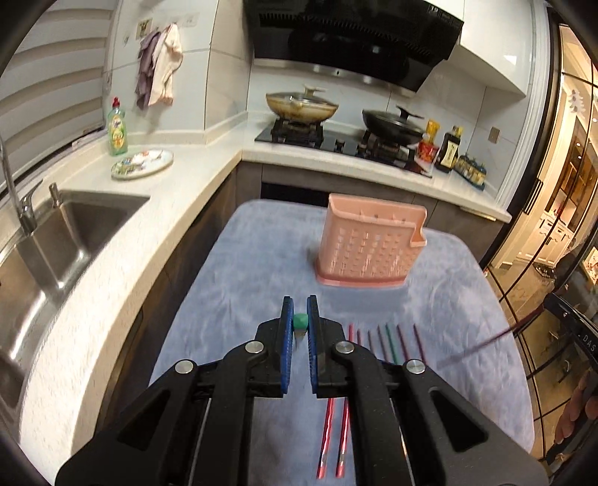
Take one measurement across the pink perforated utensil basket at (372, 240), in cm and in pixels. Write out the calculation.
Real size ≈ 16.1 cm
Edge pixels: (366, 287), (378, 199)
Size in pixels = √((378 - 366)² + (287 - 199)²) = 89 px
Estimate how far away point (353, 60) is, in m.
0.854
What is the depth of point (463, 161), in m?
1.092
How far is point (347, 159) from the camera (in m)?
0.802
